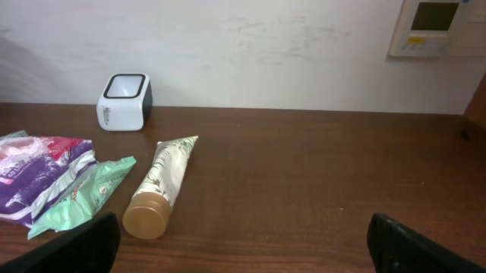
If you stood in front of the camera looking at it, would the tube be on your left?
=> no
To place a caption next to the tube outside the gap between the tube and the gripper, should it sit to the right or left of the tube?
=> left
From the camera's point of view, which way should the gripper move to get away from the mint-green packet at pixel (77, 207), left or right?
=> right
